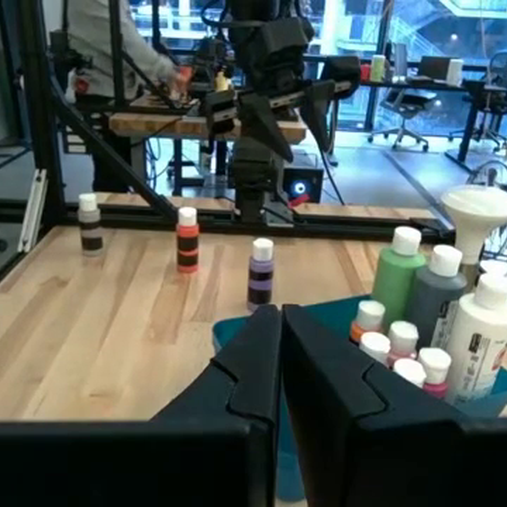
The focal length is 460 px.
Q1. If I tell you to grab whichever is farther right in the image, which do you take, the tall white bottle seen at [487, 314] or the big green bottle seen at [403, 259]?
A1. The tall white bottle.

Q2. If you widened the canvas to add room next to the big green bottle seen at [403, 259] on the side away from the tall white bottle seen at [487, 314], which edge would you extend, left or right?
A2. Left.

